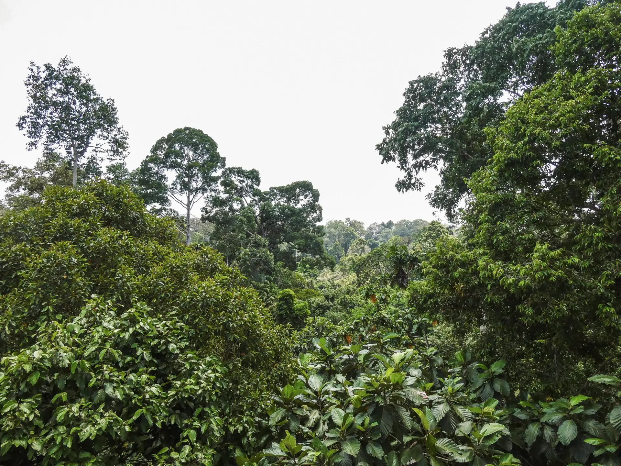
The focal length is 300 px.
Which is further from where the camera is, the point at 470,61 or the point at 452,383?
the point at 470,61

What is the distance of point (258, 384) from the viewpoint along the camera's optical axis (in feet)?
10.7

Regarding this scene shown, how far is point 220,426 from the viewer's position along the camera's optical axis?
2498 millimetres

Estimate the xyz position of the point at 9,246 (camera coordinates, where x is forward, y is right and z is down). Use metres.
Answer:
(3.48, -3.45, 0.16)

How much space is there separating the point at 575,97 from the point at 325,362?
181 inches

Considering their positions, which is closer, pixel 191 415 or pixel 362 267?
pixel 191 415

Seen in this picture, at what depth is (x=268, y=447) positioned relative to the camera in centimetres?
220

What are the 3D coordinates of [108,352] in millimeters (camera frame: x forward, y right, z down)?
(2486, -1654, 977)

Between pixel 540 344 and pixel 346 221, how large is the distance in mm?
65625

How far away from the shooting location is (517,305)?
3.45 m

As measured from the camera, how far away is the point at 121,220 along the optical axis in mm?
4488

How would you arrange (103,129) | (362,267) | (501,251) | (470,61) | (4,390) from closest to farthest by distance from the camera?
1. (4,390)
2. (501,251)
3. (470,61)
4. (362,267)
5. (103,129)

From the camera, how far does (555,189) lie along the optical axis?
4.34 m

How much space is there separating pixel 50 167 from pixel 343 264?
69.5 ft

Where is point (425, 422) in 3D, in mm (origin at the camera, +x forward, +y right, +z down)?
(1805, 686, 1129)

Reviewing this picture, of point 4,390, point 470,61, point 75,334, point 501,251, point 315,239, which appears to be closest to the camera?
point 4,390

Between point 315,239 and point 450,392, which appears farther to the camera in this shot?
point 315,239

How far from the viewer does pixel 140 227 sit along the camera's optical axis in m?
4.68

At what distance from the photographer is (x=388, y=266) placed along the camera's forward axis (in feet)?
42.9

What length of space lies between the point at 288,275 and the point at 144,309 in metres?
17.5

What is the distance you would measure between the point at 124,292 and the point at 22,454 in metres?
1.59

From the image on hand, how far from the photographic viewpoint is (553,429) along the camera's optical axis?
2.11 m

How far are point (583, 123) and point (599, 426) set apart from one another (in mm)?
3795
